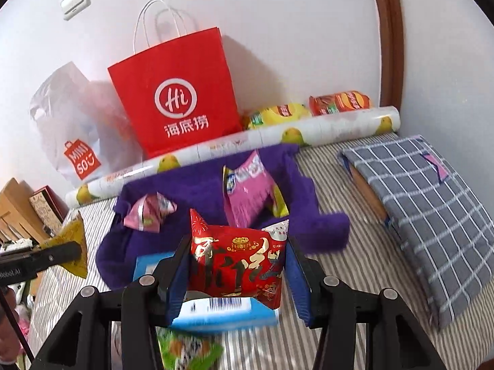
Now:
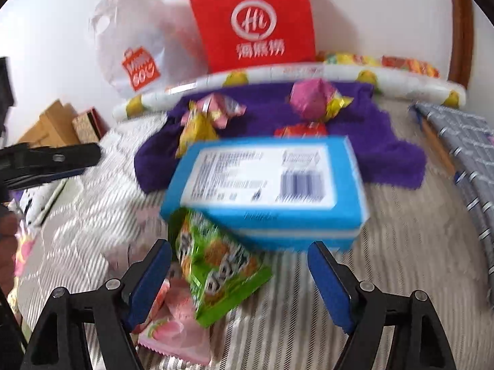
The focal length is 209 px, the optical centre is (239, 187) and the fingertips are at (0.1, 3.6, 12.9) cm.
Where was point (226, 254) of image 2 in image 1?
[183, 347]
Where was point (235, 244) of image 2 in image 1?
[187, 338]
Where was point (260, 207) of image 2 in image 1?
[197, 317]
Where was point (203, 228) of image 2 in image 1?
[163, 334]
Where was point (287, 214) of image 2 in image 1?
[216, 320]
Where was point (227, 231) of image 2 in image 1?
[180, 331]
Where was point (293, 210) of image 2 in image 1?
[220, 316]
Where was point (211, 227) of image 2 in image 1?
[168, 332]
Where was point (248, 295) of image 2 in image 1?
[209, 366]
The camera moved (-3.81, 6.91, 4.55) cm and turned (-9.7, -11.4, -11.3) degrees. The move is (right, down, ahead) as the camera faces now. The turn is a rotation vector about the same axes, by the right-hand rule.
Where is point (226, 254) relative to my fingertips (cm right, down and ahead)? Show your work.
Match in image 1: (183, 347)
Lens distortion: too large to triangulate
Depth by eye ≈ 13.8 cm
Right of the camera ≈ -0.9 cm
Down from the camera ≈ 4.6 cm
From the fingertips = (right, down, depth) − fingertips = (-0.9, 4.6, 13.8) − (0.1, 3.6, 12.9) = (-1.0, 1.0, 0.9) cm
Between the fingers? maybe
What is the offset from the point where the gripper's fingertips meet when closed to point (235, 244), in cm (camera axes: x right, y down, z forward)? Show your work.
Match in image 1: (187, 338)
Lens distortion: too large to triangulate
Depth by eye ≈ 15.0 cm
Right of the camera = (x − centre x) × depth / focal length = (235 − 239) × 15.0 / 209 = -0.3 cm
Down from the camera = (y − centre y) × depth / focal length = (244 − 187) × 15.0 / 209 = 4.1 cm
From the fingertips = (right, down, depth) − fingertips = (-0.3, 4.1, 15.0) − (0.1, 3.6, 12.9) = (-0.4, 0.5, 2.1) cm
Between the fingers? no
